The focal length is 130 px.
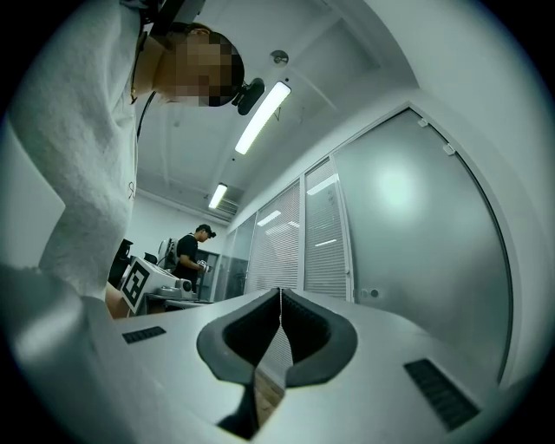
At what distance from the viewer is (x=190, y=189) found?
11.990 ft

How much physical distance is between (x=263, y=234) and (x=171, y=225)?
3.47 m

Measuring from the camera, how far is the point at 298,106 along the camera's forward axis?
1764 mm

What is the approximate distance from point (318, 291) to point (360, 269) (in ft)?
1.18

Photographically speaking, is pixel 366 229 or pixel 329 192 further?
pixel 329 192

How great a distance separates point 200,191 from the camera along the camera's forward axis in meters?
3.67

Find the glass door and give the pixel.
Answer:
(416, 234)

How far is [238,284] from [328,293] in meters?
1.85

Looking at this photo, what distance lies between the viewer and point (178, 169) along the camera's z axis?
295.8cm

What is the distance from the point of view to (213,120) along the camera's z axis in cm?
191.7

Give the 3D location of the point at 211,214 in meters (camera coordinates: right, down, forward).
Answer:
(-2.260, -0.252, 4.045)

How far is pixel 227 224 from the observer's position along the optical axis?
170.22 inches

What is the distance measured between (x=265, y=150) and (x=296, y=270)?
255.2 cm

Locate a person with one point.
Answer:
(190, 255)

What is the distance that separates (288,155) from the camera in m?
2.11

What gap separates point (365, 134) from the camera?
92.8cm

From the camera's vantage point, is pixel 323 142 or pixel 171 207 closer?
pixel 323 142

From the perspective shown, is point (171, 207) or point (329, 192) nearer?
point (329, 192)

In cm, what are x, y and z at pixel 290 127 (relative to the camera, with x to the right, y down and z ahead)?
(20.2, -178.3, 212.6)
